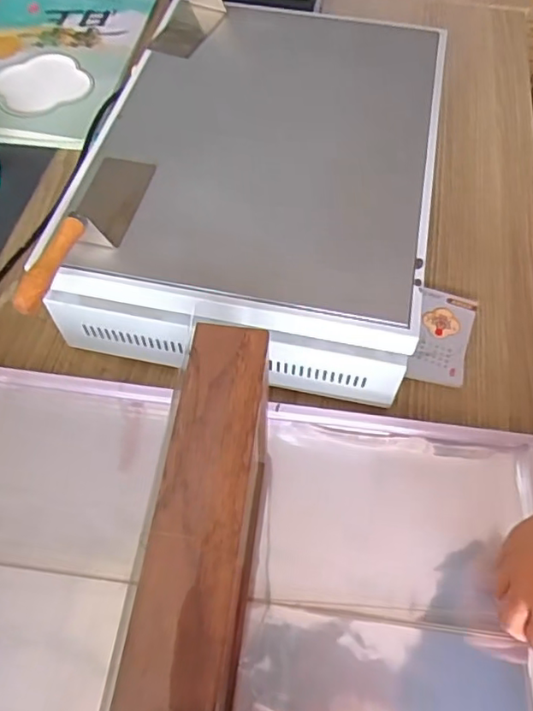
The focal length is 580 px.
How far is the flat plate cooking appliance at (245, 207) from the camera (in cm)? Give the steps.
Endpoints: (48, 225), (429, 225)
Actual size ≈ 39.4 cm
Size in the image = 429 - 48 = 381 px
Depth = focal length · actual size / size in the image = 580 · 39.4 / 381 = 60.0 cm
